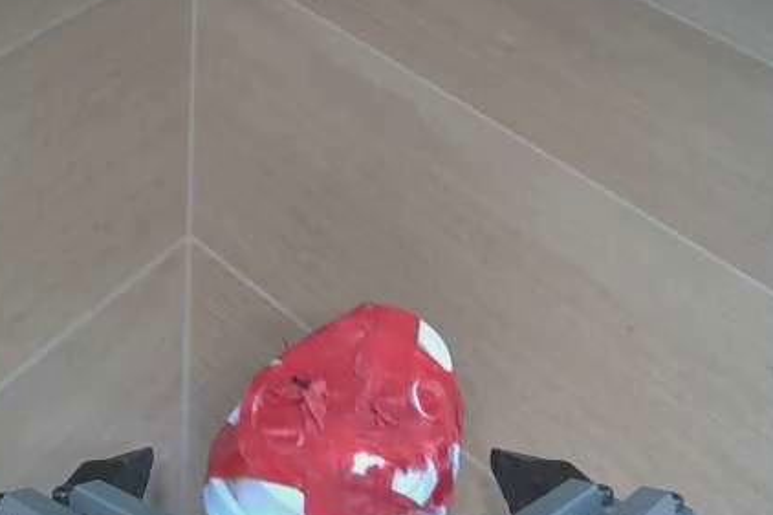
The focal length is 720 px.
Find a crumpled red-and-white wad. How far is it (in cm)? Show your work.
Location: (345, 413)
Endpoints: (229, 415), (464, 415)
Apparent size = 464 - 229 = 235 px
Physical size ≈ 7.1 cm
Distance from the camera = focal length * physical size / apparent size = 720 * 7.1 / 235 = 21.8 cm
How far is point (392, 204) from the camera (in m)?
0.298
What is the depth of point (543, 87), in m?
0.342
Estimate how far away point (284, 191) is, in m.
0.298
